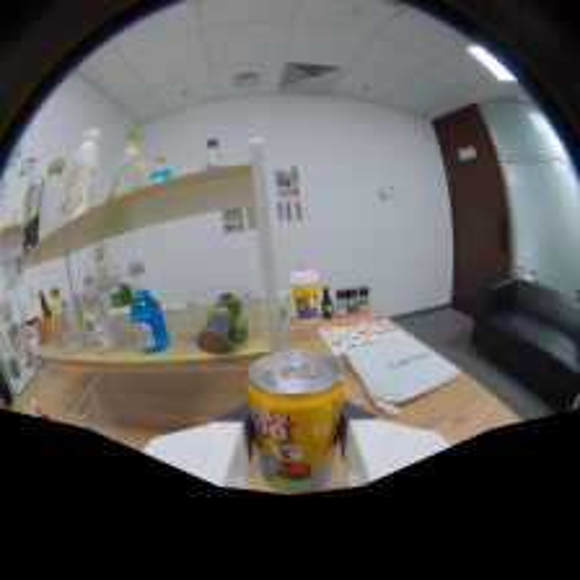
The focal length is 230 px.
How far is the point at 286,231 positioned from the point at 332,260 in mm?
512

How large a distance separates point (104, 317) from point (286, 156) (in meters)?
2.063

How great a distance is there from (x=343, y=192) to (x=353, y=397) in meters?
2.007

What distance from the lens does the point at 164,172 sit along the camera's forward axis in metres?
0.260

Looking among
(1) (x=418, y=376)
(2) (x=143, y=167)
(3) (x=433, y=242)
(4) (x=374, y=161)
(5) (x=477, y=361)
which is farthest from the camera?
(3) (x=433, y=242)

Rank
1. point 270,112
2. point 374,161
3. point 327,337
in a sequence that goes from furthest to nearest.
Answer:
1. point 374,161
2. point 270,112
3. point 327,337

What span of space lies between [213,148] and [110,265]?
1578 mm

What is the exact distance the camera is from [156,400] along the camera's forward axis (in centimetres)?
34.4

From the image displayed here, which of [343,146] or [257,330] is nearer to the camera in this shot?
[257,330]

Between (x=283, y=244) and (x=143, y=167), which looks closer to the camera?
(x=143, y=167)

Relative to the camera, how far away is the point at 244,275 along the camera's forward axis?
2009 millimetres

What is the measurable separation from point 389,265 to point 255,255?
4.488ft

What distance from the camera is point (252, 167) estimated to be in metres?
0.163

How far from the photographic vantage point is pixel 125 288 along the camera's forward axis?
1225 millimetres

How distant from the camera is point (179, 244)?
185.6cm

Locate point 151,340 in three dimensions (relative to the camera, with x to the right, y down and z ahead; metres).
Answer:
(-0.148, 0.052, 0.205)

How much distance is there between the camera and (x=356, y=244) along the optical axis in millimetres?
2094

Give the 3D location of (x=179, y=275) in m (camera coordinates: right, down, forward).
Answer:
(-1.018, -0.147, 1.918)

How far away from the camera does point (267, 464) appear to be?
0.313 ft

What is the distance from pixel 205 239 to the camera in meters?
1.886

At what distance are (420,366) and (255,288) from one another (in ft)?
5.885

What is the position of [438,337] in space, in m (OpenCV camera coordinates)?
(1.442, 0.450, 1.819)

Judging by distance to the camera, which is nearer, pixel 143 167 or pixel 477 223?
pixel 143 167
